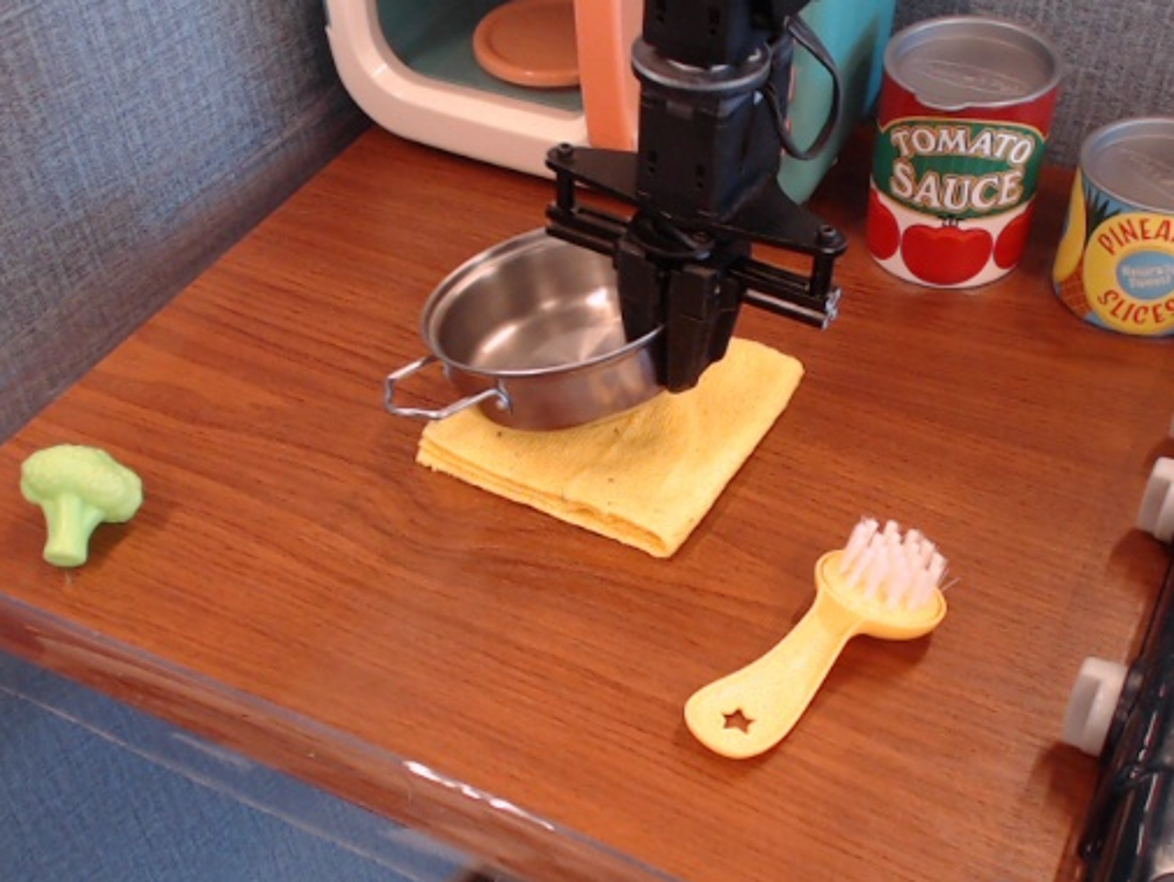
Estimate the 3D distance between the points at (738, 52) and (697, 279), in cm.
6.9
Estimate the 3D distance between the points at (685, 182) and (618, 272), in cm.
4.1
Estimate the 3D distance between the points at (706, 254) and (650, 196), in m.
0.02
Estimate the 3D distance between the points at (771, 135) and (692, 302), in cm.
5.6
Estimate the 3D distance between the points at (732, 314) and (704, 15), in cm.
10.5
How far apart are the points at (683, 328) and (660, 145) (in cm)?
5.8
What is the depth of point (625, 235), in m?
0.44
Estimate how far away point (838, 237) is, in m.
0.41
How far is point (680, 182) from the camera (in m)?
0.42
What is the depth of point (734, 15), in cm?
38.0
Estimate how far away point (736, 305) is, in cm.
44.5
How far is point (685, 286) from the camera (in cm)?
43.3
